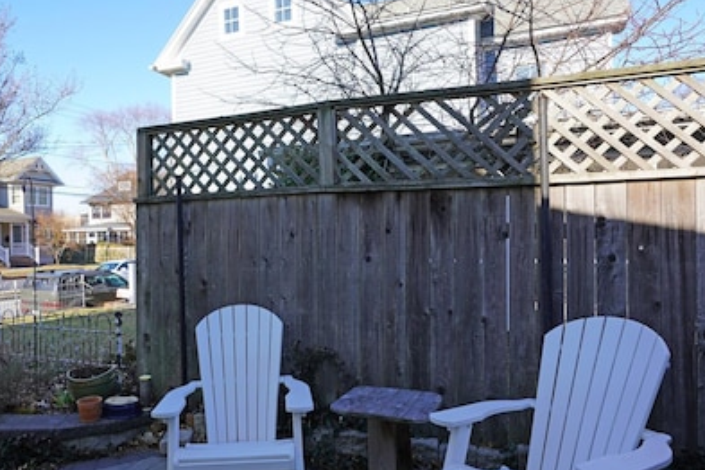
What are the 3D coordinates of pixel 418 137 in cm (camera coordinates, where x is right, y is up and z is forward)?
(40, 61, 337)

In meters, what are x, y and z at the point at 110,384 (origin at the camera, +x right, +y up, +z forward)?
(-1.80, -1.11, 3.64)

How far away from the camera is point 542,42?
5.35 meters

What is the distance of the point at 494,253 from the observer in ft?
10.4

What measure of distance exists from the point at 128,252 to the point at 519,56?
84.1 ft

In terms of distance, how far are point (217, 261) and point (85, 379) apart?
1.32m

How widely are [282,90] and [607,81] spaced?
5.76 metres

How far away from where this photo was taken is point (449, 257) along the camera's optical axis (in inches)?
128

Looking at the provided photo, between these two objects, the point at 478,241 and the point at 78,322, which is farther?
the point at 78,322

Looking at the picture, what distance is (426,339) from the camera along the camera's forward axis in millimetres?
3271

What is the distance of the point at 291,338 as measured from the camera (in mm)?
3512

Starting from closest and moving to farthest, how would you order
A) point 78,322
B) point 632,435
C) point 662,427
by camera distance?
point 632,435 → point 662,427 → point 78,322

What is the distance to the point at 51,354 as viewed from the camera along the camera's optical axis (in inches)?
172

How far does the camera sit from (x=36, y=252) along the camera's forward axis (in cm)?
2612

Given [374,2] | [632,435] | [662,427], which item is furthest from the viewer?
[374,2]

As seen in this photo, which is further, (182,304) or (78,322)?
(78,322)

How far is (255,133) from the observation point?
11.9 ft

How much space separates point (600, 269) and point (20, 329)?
17.6 ft

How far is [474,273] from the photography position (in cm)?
321

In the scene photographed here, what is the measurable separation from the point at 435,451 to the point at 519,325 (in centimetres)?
88

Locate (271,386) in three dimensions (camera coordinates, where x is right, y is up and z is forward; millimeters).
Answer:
(-467, -858, 2901)

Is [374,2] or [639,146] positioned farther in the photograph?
[374,2]

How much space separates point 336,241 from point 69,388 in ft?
7.49
